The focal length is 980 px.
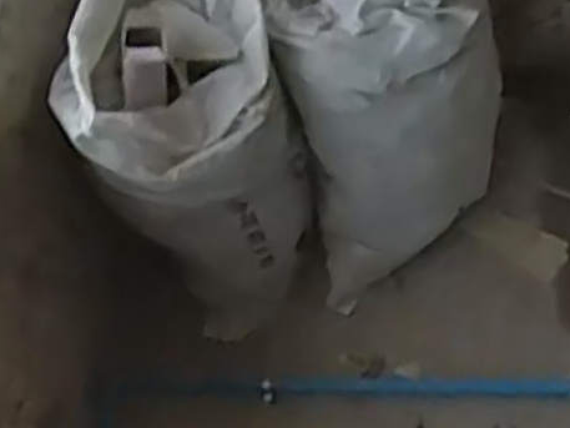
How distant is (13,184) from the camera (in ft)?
4.12

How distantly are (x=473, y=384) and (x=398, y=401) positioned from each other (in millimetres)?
111

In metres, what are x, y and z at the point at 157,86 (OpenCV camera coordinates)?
(-0.157, -0.158, 1.222)

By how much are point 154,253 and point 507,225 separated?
53.7cm

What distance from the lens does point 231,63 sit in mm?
1257

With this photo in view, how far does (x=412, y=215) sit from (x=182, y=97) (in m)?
0.35

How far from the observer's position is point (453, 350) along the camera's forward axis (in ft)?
4.69

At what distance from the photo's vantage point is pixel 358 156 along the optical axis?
129.1 centimetres

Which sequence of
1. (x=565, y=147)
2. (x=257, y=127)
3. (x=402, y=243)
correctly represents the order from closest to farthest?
(x=257, y=127) → (x=402, y=243) → (x=565, y=147)

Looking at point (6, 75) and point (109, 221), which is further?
point (109, 221)

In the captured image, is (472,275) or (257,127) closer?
(257,127)

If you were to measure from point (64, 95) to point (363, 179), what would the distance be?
39.8 cm

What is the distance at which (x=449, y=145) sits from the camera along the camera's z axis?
52.16 inches

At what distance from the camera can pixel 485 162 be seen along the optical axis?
4.694 ft

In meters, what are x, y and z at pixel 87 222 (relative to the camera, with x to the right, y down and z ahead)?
(-0.273, 0.012, 1.386)

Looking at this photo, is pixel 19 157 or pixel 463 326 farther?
pixel 463 326

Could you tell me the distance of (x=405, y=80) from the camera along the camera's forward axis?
1236 millimetres

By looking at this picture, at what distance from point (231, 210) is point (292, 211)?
109mm

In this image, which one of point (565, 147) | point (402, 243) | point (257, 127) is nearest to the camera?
point (257, 127)

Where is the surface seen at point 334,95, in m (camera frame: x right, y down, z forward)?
(0.064, -0.153, 1.254)

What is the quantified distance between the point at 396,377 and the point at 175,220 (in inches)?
15.46

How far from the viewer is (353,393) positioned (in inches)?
55.96

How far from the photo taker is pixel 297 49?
49.48 inches
